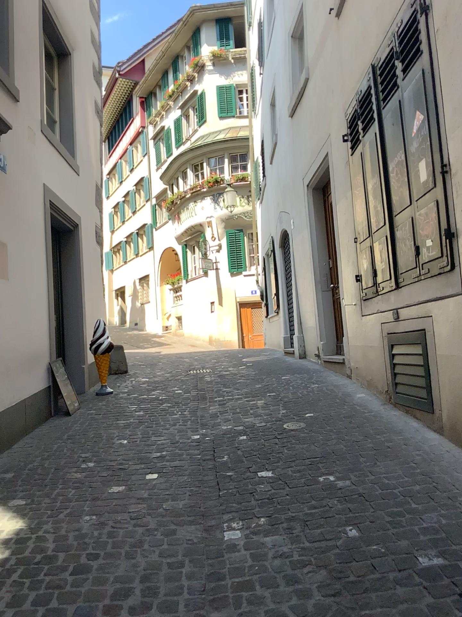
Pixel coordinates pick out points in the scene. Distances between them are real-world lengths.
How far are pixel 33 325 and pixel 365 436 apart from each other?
3.22 meters

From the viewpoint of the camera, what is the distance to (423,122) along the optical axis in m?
3.57

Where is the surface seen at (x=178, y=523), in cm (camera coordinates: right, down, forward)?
(-29, 116, 274)

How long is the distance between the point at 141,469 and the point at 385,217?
9.61 feet

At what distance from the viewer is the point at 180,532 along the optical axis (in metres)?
2.63

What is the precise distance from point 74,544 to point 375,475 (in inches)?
69.8

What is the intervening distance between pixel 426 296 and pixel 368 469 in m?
1.35

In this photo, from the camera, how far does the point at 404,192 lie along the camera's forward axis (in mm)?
4062

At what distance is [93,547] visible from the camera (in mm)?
2516

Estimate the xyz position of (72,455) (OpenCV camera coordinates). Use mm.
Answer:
(-1224, 1139, 3930)

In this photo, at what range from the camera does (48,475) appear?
11.7 ft

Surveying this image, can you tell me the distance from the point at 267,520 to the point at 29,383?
2.99 meters

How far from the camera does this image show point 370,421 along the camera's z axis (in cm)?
423

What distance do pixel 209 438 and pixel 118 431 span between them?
2.89ft

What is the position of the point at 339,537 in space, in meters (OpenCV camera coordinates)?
(0.51, 1.10, 2.45)

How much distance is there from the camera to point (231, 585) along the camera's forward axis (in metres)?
2.15

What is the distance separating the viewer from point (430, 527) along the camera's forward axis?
245 cm

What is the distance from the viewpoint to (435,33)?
3.25 m
